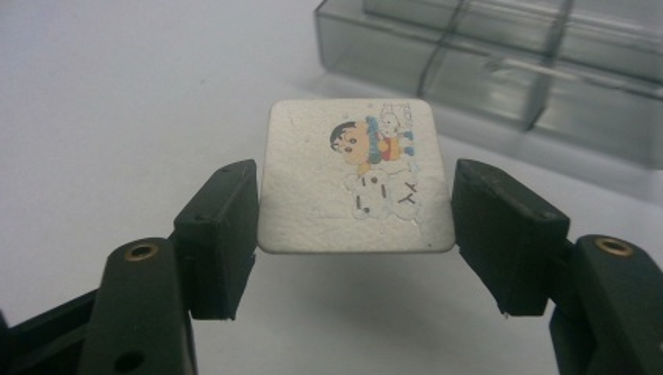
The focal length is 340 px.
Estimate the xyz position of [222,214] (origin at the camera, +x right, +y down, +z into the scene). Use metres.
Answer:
(-0.022, 0.006, 0.069)

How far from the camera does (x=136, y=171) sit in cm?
18.4

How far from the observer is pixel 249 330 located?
0.138 metres

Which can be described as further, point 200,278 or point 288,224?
point 288,224

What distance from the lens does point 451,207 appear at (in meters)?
0.094

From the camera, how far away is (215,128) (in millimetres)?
196

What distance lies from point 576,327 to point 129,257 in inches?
3.33

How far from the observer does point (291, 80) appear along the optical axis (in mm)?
213

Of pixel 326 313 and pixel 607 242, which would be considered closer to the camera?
pixel 607 242

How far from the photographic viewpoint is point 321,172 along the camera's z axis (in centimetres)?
9.5

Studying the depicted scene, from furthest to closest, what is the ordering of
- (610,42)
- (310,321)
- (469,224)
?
(610,42)
(310,321)
(469,224)

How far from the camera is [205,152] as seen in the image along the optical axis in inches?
7.38

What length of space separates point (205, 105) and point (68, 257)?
107 mm

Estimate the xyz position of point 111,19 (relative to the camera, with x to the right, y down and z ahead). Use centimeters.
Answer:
(-17.0, -13.0, 26.2)

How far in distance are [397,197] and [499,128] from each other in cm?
12.3

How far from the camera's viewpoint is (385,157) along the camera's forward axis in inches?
3.84

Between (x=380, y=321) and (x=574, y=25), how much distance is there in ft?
0.747

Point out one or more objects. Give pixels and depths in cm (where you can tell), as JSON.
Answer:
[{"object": "box", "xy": [501, 63]}, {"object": "cartoon-printed tile", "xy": [357, 177], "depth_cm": 9.5}]
